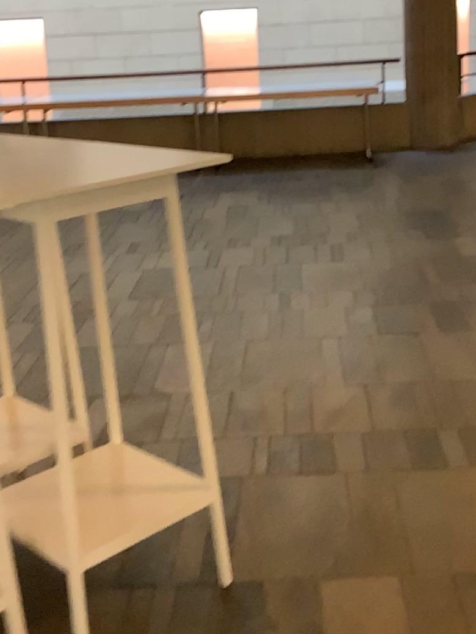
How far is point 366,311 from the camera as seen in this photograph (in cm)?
493

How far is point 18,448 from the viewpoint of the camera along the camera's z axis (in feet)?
9.87

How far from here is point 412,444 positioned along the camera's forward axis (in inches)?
138

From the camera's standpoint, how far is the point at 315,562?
280 cm

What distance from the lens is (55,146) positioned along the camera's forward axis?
8.41 ft

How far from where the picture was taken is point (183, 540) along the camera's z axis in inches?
115

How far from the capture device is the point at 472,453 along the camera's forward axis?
3.39 m

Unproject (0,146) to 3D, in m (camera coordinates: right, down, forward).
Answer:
(-0.61, -0.44, 2.50)

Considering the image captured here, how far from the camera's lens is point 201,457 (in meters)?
2.58

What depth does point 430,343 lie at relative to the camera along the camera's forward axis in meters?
4.46
